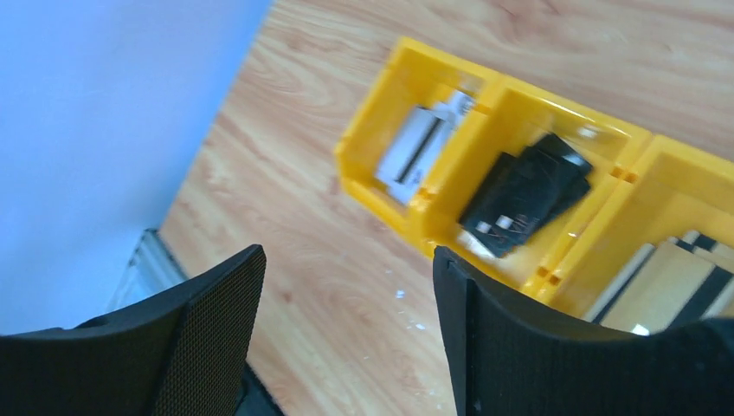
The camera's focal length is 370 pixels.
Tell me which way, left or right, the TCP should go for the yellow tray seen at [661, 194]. Right, no doubt.
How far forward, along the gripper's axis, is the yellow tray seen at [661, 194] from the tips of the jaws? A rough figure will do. The yellow tray seen at [661, 194]: 0.12 meters.
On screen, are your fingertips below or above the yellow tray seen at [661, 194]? The fingertips appear below the yellow tray seen at [661, 194] in the image.
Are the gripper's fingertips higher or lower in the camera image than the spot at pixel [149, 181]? The gripper's fingertips are lower in the camera image.
